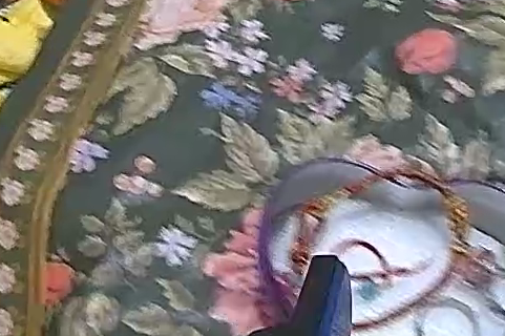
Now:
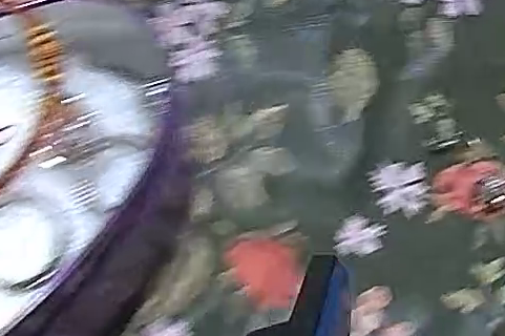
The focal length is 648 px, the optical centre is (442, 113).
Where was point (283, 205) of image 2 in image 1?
out of view
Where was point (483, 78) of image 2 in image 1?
out of view
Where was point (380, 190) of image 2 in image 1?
out of view
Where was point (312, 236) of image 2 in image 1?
out of view
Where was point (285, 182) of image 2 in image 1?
out of view
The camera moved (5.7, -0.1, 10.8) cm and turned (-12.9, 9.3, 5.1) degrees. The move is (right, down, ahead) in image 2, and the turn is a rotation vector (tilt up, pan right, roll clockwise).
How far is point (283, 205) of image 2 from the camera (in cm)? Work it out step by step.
Match in image 1: out of view, so can't triangulate
Estimated depth: about 15.4 cm
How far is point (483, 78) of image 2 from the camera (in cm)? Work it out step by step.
Match in image 1: out of view, so can't triangulate
Estimated depth: about 18.5 cm
